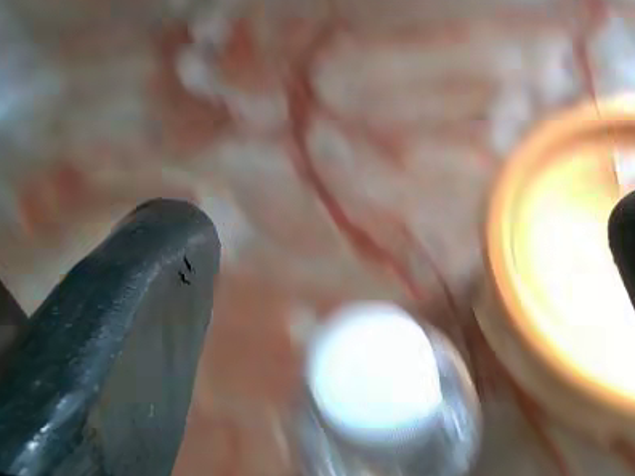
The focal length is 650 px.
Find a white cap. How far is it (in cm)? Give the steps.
Location: (372, 366)
Opposite edges: (309, 384), (436, 367)
Size in pixels = sqrt((436 - 309)**2 + (384 - 367)**2) = 128 px
Actual size ~ 2.7 cm
Depth = focal length * actual size / size in pixels = 650 * 2.7 / 128 = 13.7 cm
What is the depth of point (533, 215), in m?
0.241
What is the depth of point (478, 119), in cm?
32.3
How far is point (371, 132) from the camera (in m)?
0.323
